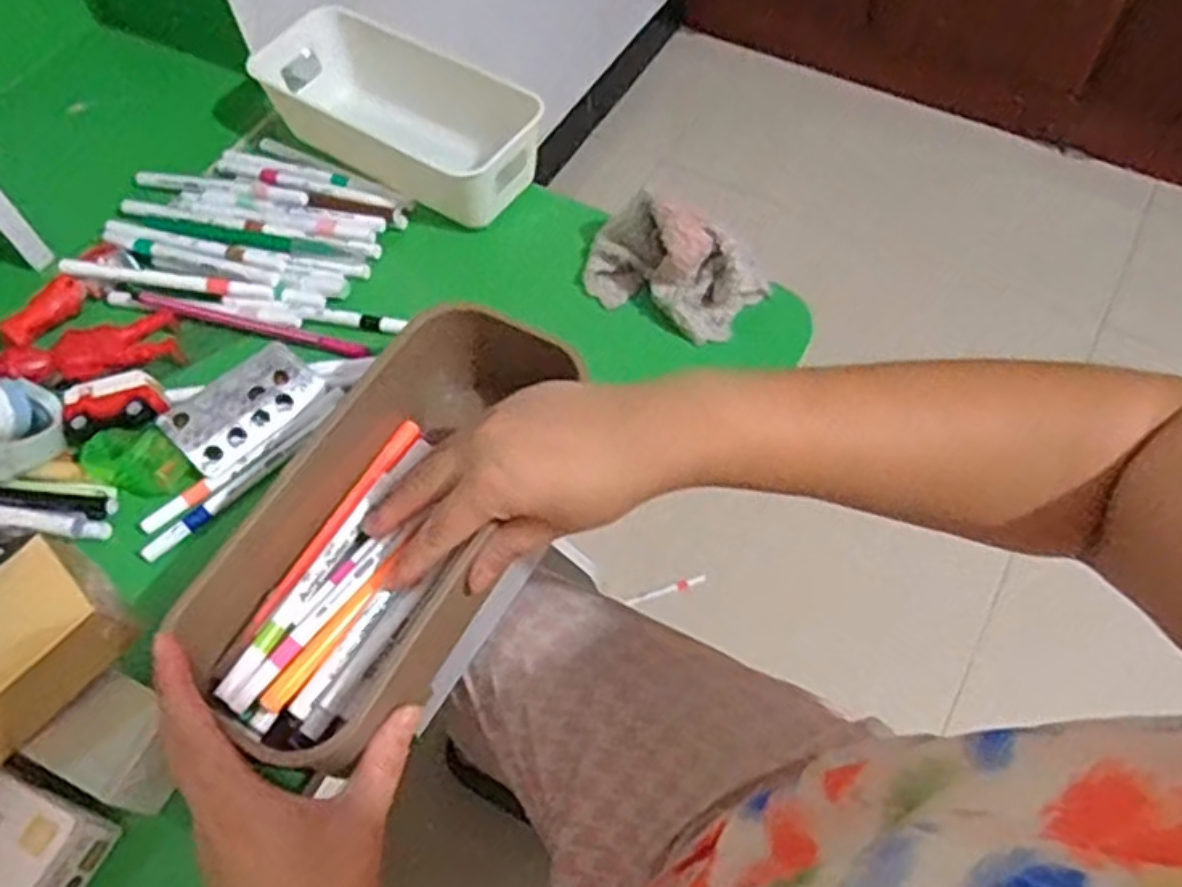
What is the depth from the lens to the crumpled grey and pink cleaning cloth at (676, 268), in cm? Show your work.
Edges: (596, 231), (757, 303)
Real span parallel to the image plane ≈ 11.1 cm
Apparent span = √((757 − 596)² + (303 − 231)²) = 176 px
Focal length ≈ 890 px
Depth = focal length × real span / apparent span = 890 × 11.1 / 176 = 56.1 cm
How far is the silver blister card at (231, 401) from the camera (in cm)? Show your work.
Edges: (179, 451), (309, 365)
Real span parallel to the image plane ≈ 9.4 cm
Apparent span = √((309 − 179)² + (451 − 365)²) = 156 px
Depth = focal length × real span / apparent span = 890 × 9.4 / 156 = 53.6 cm
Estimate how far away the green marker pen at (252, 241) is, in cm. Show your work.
Edges: (128, 219), (376, 258)
Real span parallel to the image plane ≈ 17.2 cm
Apparent span = √((376 − 128)² + (258 − 219)²) = 251 px
Depth = focal length × real span / apparent span = 890 × 17.2 / 251 = 61.0 cm
